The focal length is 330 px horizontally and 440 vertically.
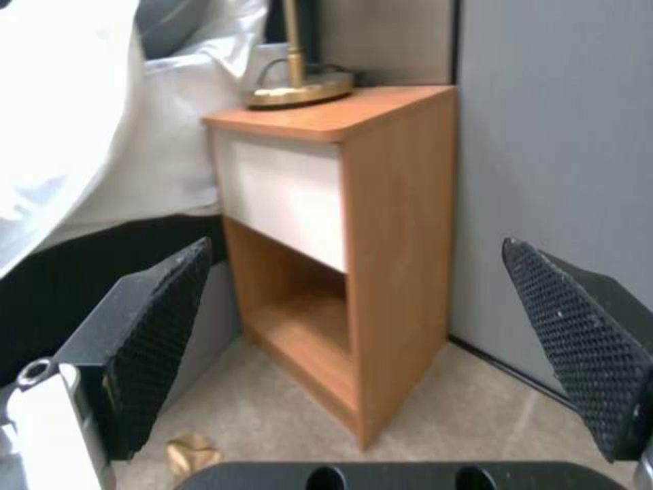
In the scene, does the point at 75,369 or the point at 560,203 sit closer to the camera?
the point at 75,369

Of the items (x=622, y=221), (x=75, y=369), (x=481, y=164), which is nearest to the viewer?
(x=75, y=369)

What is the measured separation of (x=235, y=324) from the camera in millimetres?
889

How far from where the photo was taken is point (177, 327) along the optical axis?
97mm

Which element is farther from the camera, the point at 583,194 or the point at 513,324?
the point at 513,324

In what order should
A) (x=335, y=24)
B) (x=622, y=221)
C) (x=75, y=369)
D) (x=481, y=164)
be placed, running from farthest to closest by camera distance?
(x=335, y=24)
(x=481, y=164)
(x=622, y=221)
(x=75, y=369)

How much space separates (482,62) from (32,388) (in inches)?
26.05

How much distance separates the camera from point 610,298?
0.081m

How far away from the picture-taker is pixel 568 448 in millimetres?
576

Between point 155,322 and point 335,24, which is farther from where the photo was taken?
point 335,24

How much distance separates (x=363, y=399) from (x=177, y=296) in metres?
0.535

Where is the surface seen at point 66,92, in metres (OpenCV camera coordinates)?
(-0.394, -0.171, 0.494)

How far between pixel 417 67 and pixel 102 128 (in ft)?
1.862

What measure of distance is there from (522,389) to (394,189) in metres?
0.439

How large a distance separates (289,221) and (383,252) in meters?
0.168

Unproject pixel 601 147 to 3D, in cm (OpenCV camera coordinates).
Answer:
(40.5, -10.7, 48.6)

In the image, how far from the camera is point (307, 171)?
1.661ft

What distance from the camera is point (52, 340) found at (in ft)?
1.928

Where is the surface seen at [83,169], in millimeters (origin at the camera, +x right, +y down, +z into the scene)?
(-365, -83, 490)

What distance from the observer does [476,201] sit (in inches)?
25.90

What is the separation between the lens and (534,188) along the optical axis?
570 mm

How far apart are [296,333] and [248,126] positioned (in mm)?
384

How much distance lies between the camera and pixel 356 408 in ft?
1.940
